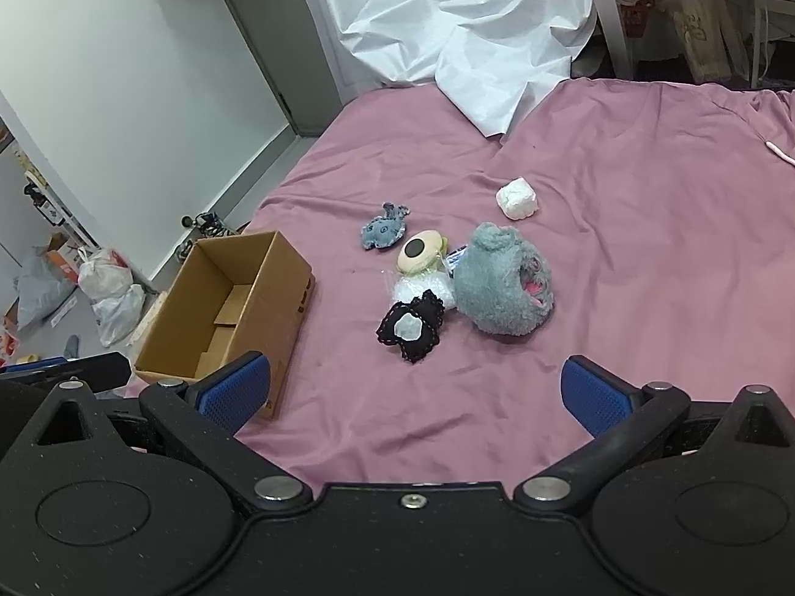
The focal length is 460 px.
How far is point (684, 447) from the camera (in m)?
0.076
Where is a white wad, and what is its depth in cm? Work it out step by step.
Location: (516, 200)
Edges: (507, 183), (527, 218)
Size in pixels = √((527 - 507)² + (218 - 183)²) = 40 px
Actual size ≈ 4.6 cm
Distance = focal length × actual size / size in pixels = 460 × 4.6 / 40 = 52.9 cm
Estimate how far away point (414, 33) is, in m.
0.867
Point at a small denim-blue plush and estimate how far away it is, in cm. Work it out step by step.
Location: (383, 229)
Edges: (366, 250), (405, 206)
Size in pixels = √((405 - 366)² + (250 - 206)²) = 59 px
Actual size ≈ 7.5 cm
Distance = focal length × actual size / size in pixels = 460 × 7.5 / 59 = 58.5 cm
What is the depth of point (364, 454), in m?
0.372
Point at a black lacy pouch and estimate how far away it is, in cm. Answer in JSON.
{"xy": [410, 324], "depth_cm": 43.3}
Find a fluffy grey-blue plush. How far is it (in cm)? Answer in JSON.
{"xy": [499, 287], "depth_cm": 37.6}
